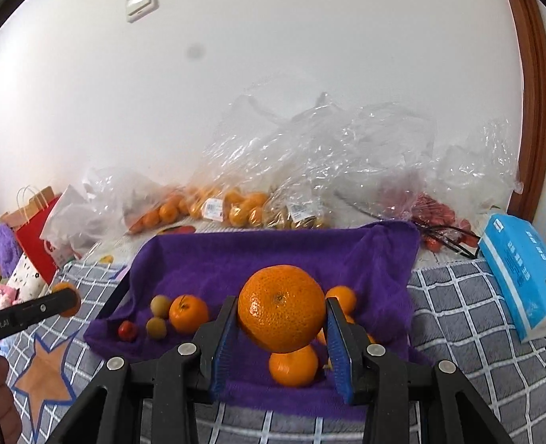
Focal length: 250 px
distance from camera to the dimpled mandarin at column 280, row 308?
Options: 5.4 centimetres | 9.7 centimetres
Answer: 9.7 centimetres
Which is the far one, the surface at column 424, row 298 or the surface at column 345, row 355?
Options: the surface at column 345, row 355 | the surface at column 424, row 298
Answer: the surface at column 424, row 298
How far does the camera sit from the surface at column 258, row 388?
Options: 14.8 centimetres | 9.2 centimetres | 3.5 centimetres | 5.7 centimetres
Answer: 14.8 centimetres
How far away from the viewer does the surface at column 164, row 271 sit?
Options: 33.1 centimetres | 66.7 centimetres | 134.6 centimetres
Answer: 33.1 centimetres
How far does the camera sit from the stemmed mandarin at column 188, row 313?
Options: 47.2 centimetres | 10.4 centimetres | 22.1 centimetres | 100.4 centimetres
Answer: 22.1 centimetres
